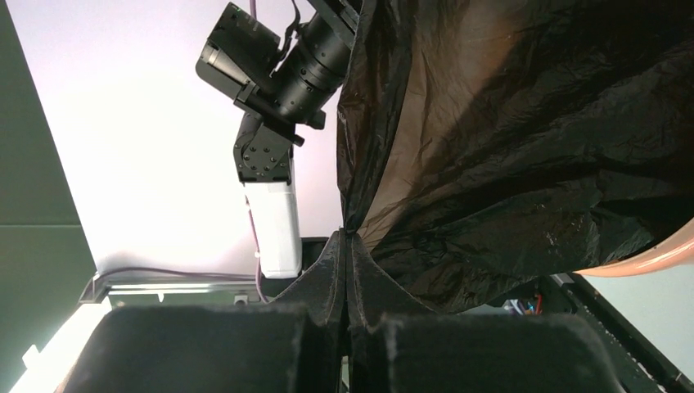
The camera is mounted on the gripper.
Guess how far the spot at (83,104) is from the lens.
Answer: 69.3cm.
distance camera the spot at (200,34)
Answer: 65.8cm.
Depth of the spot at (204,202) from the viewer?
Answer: 82.3cm.
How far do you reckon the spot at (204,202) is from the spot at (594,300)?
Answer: 77.5cm.
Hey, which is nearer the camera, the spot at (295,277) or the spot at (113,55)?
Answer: The spot at (295,277).
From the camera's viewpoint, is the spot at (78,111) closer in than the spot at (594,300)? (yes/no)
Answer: No.
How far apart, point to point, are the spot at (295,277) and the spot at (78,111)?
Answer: 57.8cm.
